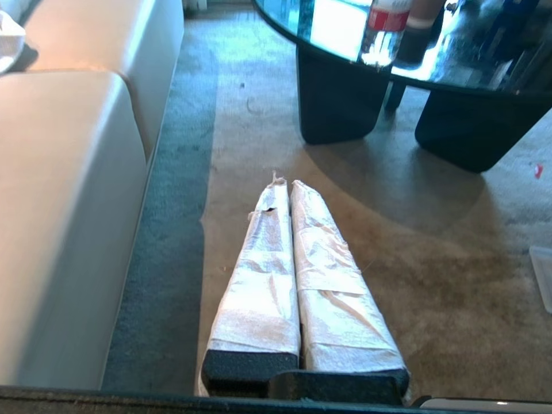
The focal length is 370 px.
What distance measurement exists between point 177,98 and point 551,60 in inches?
42.46

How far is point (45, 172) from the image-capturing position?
0.474m

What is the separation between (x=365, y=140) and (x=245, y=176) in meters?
0.427

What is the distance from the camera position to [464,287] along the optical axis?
909mm

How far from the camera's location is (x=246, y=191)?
3.521ft

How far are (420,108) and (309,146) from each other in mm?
470

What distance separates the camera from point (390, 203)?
3.526ft

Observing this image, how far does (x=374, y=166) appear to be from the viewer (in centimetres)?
116.9

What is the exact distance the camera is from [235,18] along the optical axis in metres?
1.835

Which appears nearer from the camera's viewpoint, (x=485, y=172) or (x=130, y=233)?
(x=130, y=233)

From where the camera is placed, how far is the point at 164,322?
0.801 m

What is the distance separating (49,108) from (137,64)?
0.777 ft

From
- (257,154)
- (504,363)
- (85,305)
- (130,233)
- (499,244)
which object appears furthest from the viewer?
(257,154)

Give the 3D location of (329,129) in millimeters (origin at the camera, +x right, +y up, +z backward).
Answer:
(160, 238, -1174)

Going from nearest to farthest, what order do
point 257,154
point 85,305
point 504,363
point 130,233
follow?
point 85,305 → point 130,233 → point 504,363 → point 257,154

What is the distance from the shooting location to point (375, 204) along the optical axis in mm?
1065

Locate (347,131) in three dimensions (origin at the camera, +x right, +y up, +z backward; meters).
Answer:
(0.221, 0.236, -1.201)

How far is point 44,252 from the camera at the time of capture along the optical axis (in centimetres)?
40.6

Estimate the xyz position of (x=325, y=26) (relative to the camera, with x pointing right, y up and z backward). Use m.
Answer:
(0.100, 0.377, -0.796)

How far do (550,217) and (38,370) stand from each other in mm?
1229

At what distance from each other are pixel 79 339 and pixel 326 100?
0.866 metres

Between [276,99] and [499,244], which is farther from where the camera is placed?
[276,99]

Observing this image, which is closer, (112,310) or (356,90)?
(112,310)
